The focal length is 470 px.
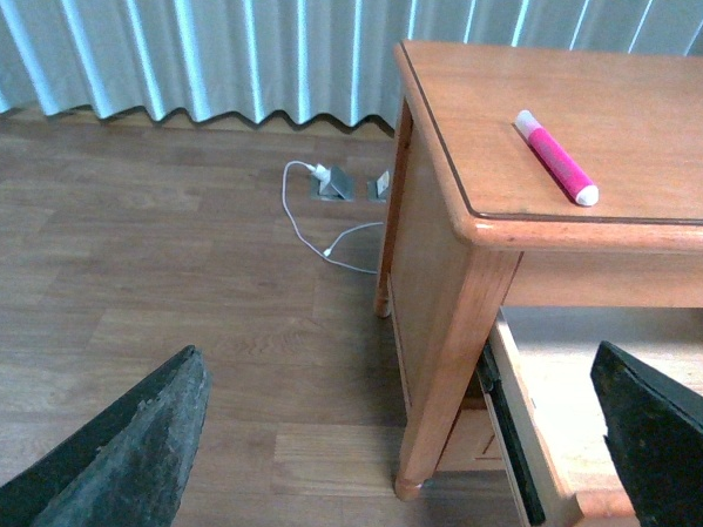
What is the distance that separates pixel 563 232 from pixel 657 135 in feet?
0.73

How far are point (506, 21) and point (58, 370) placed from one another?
1447 millimetres

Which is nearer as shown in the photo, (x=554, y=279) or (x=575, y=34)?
(x=554, y=279)

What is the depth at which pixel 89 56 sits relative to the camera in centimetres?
142.2

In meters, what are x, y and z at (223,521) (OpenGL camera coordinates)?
(-0.181, -0.365, -0.649)

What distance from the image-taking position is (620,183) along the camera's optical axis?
37.7 cm

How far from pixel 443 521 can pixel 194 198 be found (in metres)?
1.00

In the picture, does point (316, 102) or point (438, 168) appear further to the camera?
point (316, 102)

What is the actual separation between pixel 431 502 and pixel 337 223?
727 mm

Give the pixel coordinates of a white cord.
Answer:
[326,252]

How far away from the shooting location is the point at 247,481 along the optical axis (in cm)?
69.5

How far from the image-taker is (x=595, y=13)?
136.5cm

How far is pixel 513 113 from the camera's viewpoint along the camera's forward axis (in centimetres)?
48.1

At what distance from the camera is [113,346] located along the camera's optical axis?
2.872 feet

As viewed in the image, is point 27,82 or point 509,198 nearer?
point 509,198

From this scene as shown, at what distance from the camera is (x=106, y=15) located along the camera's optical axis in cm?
136.3

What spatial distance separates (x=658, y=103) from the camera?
1.760 feet

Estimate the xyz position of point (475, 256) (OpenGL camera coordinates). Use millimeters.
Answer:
(93, 5, -350)
